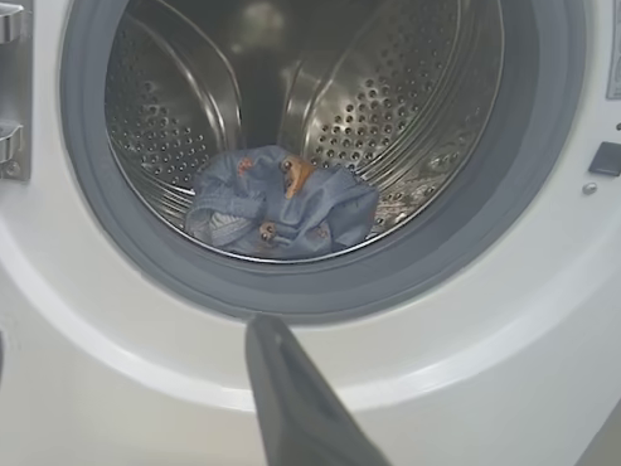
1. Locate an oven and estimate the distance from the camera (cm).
I don't see any oven in this image.
